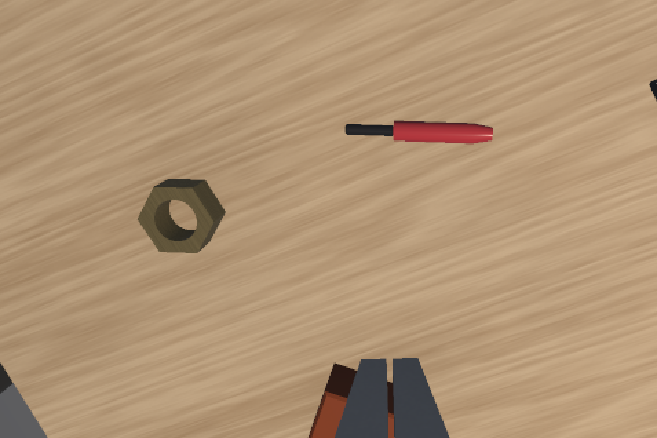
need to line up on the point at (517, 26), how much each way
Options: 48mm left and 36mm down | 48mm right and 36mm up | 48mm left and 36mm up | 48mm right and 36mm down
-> 48mm right and 36mm up
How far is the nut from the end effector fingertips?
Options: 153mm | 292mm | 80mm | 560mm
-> 153mm
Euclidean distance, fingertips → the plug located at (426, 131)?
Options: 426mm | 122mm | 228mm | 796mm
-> 122mm
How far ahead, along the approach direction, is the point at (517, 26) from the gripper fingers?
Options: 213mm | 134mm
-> 134mm
